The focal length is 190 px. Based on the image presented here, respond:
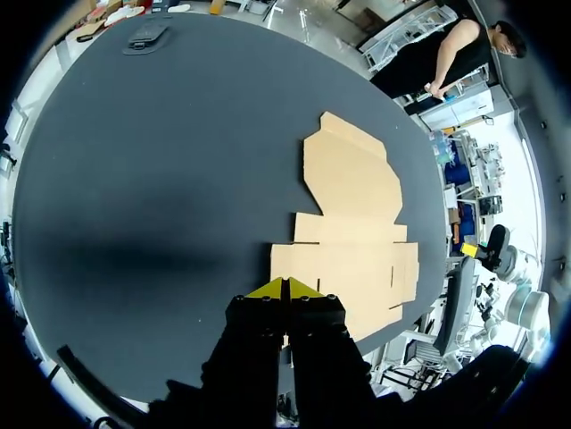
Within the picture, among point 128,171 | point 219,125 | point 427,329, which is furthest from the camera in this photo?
point 427,329

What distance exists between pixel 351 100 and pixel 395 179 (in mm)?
200

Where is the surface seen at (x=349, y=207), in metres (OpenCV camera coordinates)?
(0.096, -0.003, 0.281)

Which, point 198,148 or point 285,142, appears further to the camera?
point 285,142

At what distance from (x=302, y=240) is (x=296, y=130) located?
15.7 cm

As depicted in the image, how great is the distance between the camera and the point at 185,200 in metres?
0.18

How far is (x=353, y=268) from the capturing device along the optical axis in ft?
0.89

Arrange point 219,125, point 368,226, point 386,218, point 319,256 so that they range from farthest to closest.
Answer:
point 386,218, point 368,226, point 319,256, point 219,125

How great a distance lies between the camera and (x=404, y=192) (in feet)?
1.27

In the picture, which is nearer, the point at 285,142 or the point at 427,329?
the point at 285,142

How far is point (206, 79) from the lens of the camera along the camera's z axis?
7.91 inches

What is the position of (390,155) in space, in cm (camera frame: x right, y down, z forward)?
(23.9, -12.5, 37.8)

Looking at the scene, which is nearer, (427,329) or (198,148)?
(198,148)

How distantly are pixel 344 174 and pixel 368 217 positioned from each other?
84 millimetres

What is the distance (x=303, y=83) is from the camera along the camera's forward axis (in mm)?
285

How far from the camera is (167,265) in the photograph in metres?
0.16

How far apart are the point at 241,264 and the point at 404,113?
690 millimetres

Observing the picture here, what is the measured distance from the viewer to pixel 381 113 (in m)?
0.41

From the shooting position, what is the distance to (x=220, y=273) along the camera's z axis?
18.3cm

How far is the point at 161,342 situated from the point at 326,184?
11.73 inches

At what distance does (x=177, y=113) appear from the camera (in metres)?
0.18

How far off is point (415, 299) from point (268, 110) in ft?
1.79

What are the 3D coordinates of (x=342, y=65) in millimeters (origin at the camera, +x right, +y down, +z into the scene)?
(143, -374, 368)
